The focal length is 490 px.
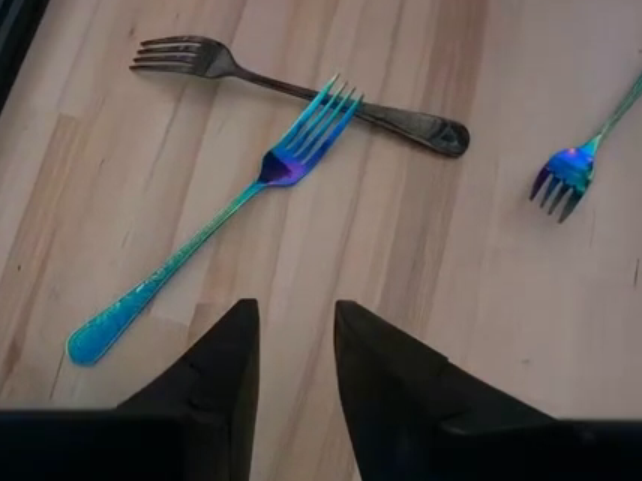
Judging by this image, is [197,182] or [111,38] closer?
[197,182]

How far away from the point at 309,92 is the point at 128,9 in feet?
0.44

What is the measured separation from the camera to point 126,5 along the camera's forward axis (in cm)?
30.1

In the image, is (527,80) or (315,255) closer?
(315,255)

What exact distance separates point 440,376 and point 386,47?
25.8 centimetres

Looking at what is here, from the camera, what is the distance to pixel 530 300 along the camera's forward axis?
0.836ft

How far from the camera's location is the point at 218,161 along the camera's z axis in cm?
27.3

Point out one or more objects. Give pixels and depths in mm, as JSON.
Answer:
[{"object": "grey fork", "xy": [291, 90], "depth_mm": 279}, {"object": "teal fork", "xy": [216, 227], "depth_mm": 260}]

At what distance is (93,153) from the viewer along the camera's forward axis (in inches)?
10.75

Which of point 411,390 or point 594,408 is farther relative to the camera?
point 594,408

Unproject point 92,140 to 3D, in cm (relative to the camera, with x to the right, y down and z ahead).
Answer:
(-13.6, -6.0, 27.5)

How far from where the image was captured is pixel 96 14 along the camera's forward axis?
0.30m

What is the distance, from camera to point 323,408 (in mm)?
239

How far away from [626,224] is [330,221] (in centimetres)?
15.0

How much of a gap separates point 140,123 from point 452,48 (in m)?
0.19

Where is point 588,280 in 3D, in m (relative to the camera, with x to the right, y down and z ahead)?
(0.133, 0.020, 0.258)

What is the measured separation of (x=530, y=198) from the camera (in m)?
0.27

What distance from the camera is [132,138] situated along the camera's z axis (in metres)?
0.28
